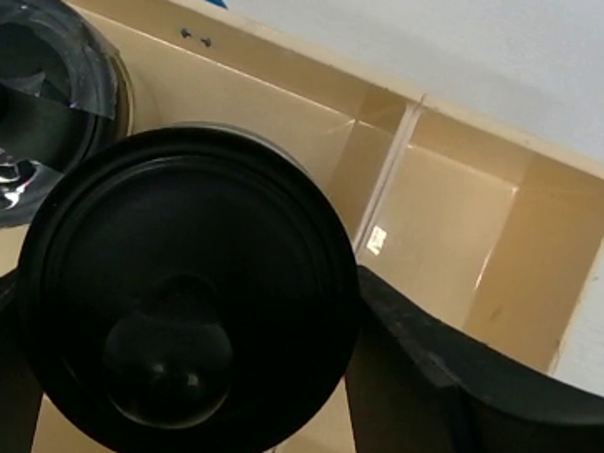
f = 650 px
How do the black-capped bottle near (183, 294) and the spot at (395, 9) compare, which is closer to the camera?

That would be the black-capped bottle near (183, 294).

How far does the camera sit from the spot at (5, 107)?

Depth: 147 millimetres.

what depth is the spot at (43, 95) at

Around 151 millimetres.

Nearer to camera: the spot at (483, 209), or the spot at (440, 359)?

That would be the spot at (440, 359).

